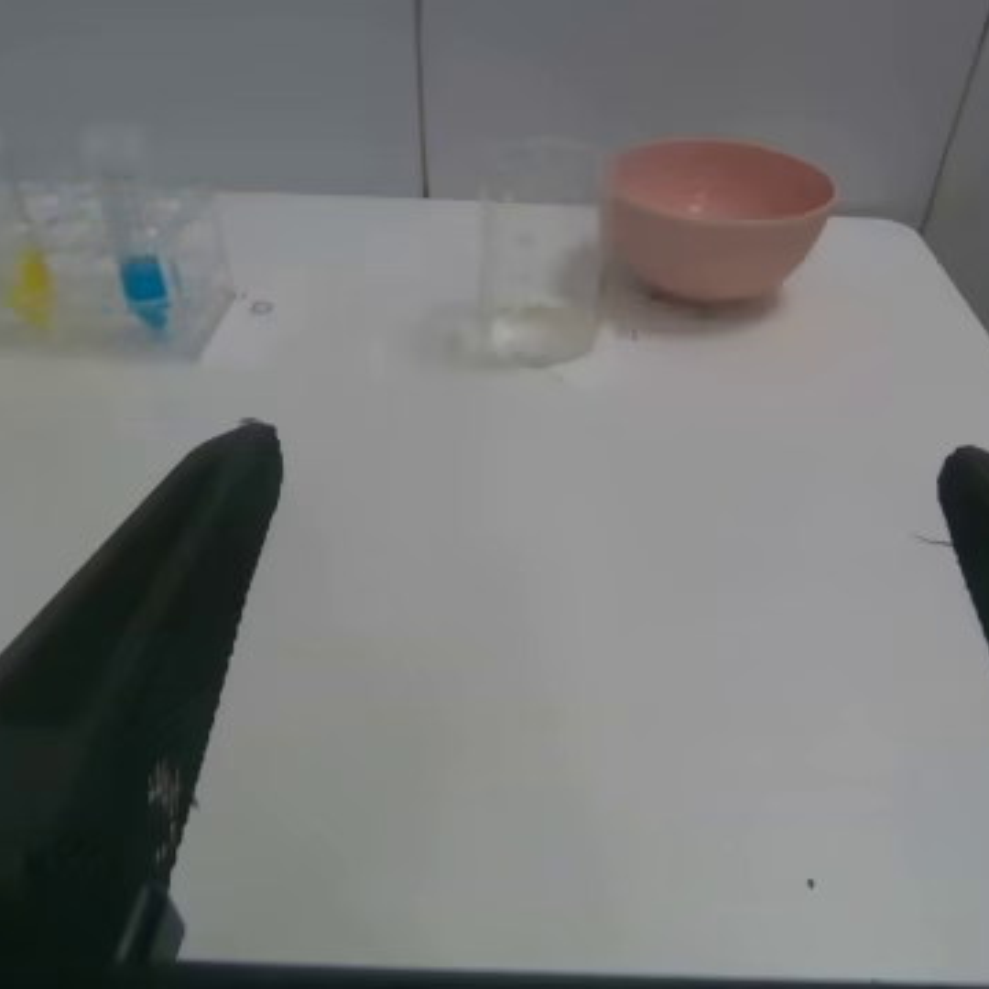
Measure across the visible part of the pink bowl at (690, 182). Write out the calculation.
True span ≈ 12.6 cm
Opposite edges: (611, 221), (825, 221)
Span in the image = 825 - 611 = 214 px
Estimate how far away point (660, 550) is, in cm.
40.3
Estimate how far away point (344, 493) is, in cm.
42.9
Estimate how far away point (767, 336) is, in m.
0.55
